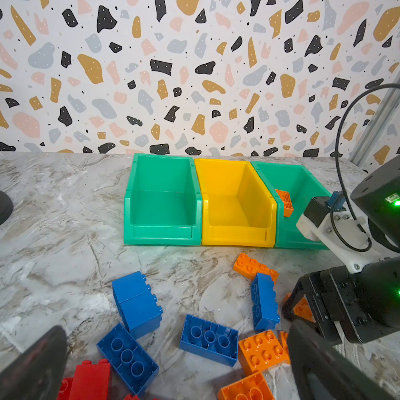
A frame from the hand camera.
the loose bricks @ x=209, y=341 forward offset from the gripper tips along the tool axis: 10.4 centimeters
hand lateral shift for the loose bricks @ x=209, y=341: 3.8 centimeters to the right
